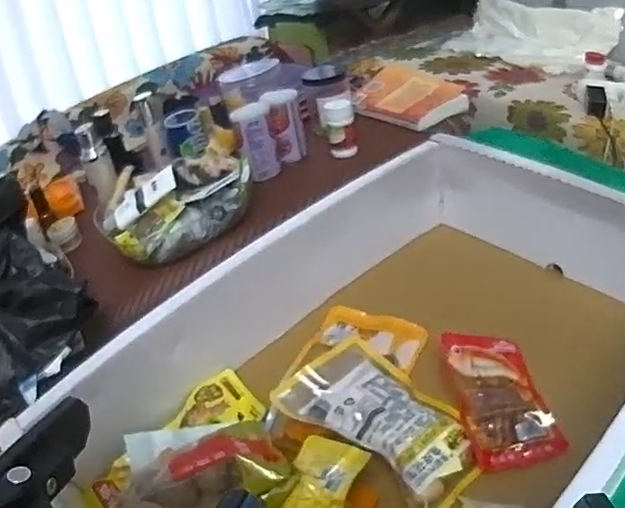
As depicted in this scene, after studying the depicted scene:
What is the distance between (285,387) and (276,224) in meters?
0.435

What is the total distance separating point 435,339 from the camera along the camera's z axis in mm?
455

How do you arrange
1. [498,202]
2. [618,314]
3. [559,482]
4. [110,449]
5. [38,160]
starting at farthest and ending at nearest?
[38,160] > [498,202] > [618,314] > [110,449] > [559,482]

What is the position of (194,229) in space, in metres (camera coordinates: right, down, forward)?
(-0.164, -0.037, 0.762)

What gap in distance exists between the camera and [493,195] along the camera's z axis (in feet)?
1.709

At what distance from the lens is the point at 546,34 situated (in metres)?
1.255

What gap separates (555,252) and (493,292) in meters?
0.073

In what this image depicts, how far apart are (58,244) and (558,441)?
2.593 feet

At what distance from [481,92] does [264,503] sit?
40.13 inches

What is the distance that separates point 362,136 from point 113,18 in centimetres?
211.6

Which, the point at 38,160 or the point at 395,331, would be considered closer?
the point at 395,331

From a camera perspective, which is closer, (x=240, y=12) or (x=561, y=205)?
(x=561, y=205)

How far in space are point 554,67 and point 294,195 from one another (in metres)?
0.765

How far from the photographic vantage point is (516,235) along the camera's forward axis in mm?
520

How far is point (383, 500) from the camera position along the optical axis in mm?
339

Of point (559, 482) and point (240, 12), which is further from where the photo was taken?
point (240, 12)

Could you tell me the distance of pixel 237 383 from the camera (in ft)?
1.475

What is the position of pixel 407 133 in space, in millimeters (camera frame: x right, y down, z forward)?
(162, -217, 971)

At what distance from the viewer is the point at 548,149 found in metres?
0.727

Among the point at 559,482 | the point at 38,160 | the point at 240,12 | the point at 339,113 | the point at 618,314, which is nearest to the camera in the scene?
the point at 559,482

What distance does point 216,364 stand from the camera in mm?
452

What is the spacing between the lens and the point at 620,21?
113.8 centimetres

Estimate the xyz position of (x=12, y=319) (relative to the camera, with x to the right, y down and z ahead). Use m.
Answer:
(-0.342, 0.057, 0.563)
